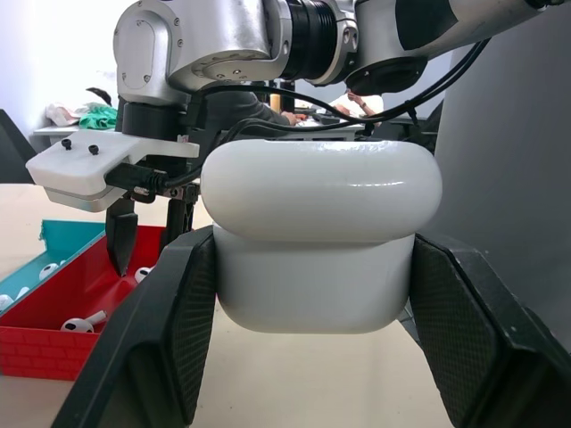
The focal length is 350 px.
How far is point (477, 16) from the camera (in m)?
0.229
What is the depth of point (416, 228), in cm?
7.7
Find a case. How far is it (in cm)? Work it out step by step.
Position in the image: (320, 241)
Opposite edges: (214, 236), (414, 238)
Apparent span = sqrt((414 - 214)^2 + (238 - 236)^2) = 200 px
Actual span ≈ 4.8 cm
Depth = focal length * actual span / apparent span = 350 * 4.8 / 200 = 8.4 cm
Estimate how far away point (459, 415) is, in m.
0.067
